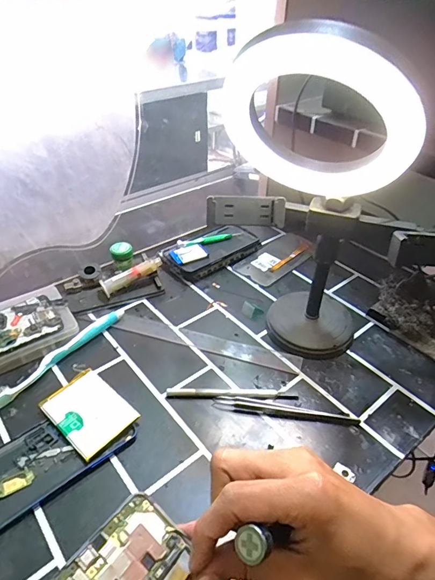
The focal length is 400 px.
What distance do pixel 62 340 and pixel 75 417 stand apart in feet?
0.380

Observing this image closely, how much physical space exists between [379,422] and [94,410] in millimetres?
287

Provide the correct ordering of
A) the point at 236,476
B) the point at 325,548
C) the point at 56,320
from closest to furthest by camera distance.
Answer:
the point at 325,548 → the point at 236,476 → the point at 56,320

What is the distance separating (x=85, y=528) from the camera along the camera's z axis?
0.323 meters

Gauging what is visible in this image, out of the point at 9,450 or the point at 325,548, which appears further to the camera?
the point at 9,450

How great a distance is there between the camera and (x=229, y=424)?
1.307ft

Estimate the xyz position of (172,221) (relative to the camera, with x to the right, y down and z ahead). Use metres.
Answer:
(-0.077, -0.116, 0.670)

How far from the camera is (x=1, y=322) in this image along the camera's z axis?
0.466m

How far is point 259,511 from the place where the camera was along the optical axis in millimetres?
199

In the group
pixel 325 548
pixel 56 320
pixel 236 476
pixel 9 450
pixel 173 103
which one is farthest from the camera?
pixel 173 103

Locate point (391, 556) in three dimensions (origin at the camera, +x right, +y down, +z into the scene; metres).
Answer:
(0.090, 0.138, 0.205)

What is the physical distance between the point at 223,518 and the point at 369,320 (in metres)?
0.380

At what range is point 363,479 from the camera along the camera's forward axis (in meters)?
0.358

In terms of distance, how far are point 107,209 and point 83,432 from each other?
0.296 metres

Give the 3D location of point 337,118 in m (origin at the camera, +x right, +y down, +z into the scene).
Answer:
(0.151, -0.215, 0.498)

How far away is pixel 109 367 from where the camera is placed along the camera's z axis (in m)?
0.445

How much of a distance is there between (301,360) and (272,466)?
0.246 metres

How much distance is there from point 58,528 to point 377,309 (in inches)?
16.37

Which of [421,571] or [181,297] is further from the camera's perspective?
[181,297]

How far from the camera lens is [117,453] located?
0.369 metres

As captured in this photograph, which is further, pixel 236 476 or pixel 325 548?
pixel 236 476

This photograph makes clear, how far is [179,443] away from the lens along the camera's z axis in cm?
38.0

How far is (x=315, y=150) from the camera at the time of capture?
1.856 ft
